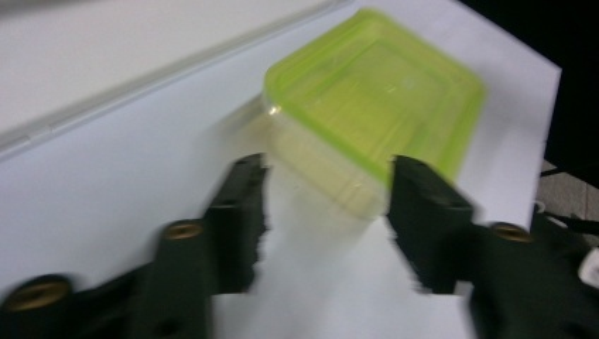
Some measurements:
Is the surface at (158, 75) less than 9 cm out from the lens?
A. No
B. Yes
A. No

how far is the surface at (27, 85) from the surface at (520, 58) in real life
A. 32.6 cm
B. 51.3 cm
B. 51.3 cm

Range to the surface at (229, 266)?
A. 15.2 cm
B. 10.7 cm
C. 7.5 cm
C. 7.5 cm

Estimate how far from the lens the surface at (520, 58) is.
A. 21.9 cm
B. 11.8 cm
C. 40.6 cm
C. 40.6 cm

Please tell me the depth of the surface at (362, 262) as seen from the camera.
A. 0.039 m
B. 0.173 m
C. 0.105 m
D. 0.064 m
B. 0.173 m

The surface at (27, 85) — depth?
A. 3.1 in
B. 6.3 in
B. 6.3 in

